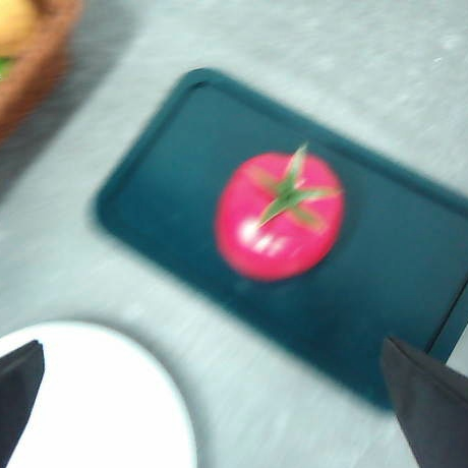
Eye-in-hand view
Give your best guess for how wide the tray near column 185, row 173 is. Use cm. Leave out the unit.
15.5
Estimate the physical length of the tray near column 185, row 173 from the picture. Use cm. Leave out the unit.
26.7
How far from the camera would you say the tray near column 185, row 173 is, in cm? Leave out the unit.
35.0
